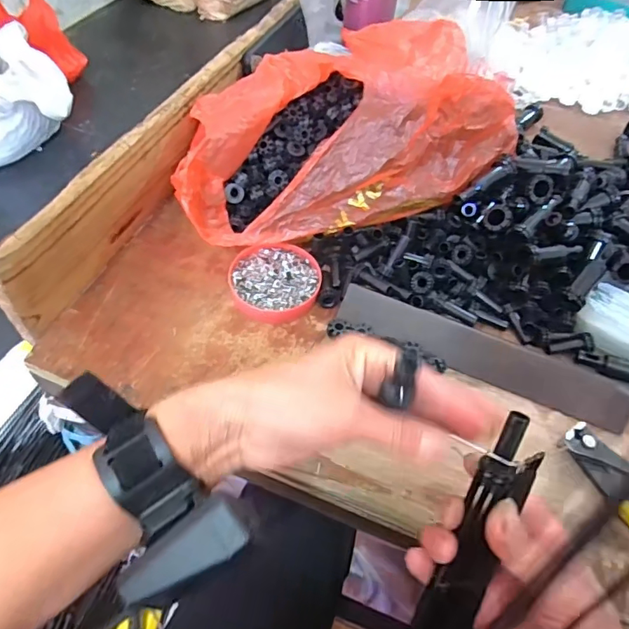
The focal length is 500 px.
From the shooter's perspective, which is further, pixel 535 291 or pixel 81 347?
pixel 535 291

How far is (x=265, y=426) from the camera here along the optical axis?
253 millimetres

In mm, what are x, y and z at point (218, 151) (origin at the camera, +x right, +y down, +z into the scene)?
(-89, -151, 460)

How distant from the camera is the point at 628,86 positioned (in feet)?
2.42

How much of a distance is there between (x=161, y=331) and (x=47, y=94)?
168.0 cm

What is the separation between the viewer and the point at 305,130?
1.689 ft

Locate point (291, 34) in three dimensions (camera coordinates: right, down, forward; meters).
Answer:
(-0.029, -0.361, 0.645)

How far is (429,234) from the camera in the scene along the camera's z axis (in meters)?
0.48

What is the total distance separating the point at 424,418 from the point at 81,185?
31.2 centimetres

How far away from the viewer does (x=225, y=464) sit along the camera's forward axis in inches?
10.50

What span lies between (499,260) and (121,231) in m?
0.35

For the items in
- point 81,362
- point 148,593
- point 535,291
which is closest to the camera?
point 148,593

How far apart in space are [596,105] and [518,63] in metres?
0.12

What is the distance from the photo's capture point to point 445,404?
10.49 inches

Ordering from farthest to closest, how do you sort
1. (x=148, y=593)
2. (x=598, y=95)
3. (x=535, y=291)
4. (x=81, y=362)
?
(x=598, y=95)
(x=535, y=291)
(x=81, y=362)
(x=148, y=593)

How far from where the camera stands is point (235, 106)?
47.8 centimetres

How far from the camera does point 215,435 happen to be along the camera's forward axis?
0.26m

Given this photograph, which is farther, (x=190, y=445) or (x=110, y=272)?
(x=110, y=272)

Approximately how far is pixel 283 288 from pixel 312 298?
1.17 inches

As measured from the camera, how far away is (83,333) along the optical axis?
1.357ft

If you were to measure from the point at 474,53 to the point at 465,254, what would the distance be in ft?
1.28

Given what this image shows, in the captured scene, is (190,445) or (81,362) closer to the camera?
(190,445)

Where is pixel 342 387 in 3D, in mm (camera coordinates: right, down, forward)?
(14, 37, 251)
